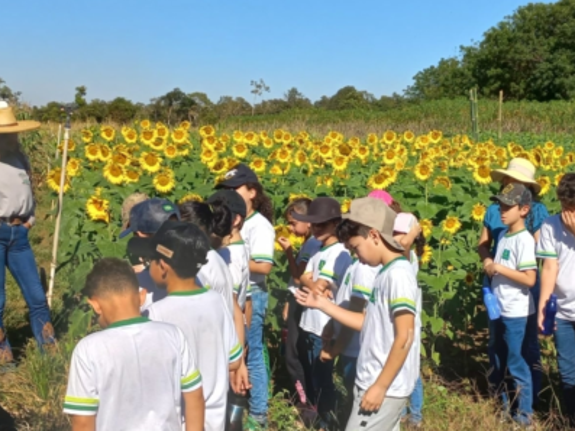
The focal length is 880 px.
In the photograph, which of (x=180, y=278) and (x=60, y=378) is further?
(x=60, y=378)

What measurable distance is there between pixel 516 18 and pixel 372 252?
188ft

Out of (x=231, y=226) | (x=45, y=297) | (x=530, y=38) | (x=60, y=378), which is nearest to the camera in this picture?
(x=231, y=226)

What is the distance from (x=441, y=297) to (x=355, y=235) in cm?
201

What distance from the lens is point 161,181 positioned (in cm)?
588

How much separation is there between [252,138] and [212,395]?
533cm

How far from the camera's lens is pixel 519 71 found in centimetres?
5513

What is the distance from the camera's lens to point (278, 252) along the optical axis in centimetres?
549

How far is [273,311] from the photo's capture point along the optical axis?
17.4 ft

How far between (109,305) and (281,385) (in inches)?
116

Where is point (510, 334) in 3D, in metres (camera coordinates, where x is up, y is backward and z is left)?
(-0.62, -4.44, -1.15)

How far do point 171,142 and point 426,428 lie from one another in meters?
3.95

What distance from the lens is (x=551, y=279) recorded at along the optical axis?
427cm

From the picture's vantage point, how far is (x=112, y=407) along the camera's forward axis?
2.52 m

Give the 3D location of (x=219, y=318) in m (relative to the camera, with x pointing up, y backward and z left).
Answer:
(-0.35, -2.99, 0.23)

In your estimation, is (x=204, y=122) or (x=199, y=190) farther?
(x=204, y=122)

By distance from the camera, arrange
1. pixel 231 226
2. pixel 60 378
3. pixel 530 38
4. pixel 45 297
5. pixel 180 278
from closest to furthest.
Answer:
1. pixel 180 278
2. pixel 231 226
3. pixel 60 378
4. pixel 45 297
5. pixel 530 38

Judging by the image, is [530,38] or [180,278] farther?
[530,38]

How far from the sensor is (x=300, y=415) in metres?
4.67

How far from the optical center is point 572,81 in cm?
5171

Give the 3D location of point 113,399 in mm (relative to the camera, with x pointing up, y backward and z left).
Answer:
(-518, -2517, 484)

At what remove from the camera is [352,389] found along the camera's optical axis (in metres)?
3.84

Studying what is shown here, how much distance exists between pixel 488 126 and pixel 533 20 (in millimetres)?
28310
